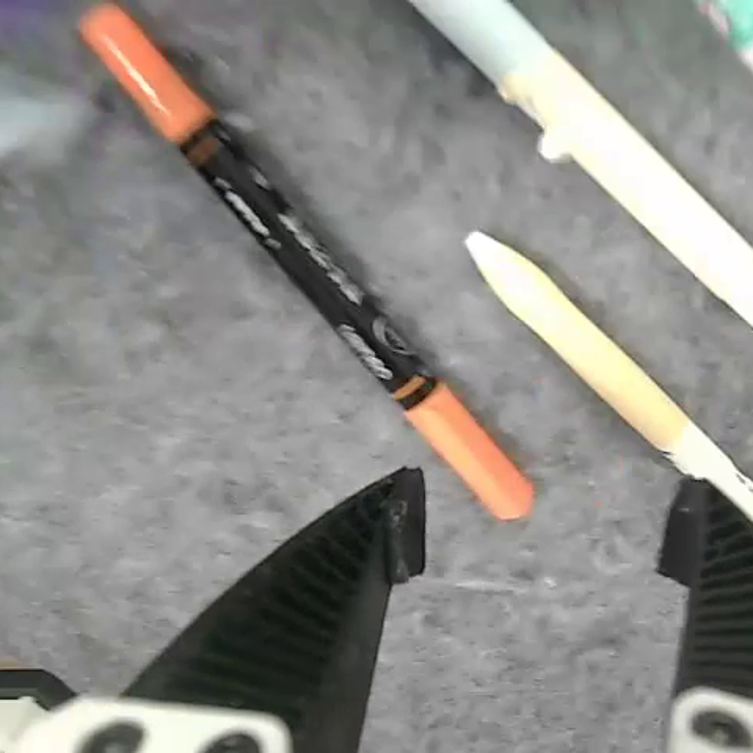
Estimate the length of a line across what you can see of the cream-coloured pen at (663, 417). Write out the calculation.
Real size ≈ 1.1 cm
Edges: (645, 437), (676, 405)
Apparent size = sqrt((676 - 645)^2 + (437 - 405)^2) = 45 px
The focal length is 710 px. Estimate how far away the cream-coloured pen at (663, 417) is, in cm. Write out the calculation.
Depth = focal length * real size / apparent size = 710 * 1.1 / 45 = 17.4 cm
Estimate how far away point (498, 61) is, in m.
0.15
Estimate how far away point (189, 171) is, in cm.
16.1
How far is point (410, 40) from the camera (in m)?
0.15
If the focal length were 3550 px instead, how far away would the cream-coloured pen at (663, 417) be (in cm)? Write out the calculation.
Depth = focal length * real size / apparent size = 3550 * 1.1 / 45 = 86.8 cm
